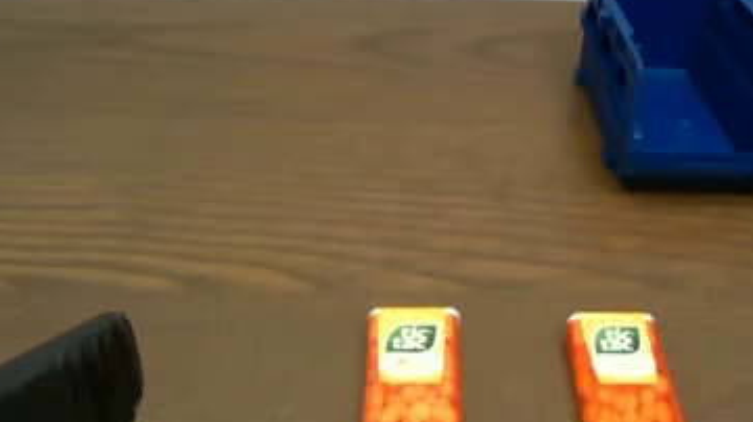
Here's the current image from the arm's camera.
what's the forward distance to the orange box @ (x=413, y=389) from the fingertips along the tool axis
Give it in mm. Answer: 117
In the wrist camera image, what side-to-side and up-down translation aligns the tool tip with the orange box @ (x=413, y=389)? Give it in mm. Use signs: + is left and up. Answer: [+23, -142]
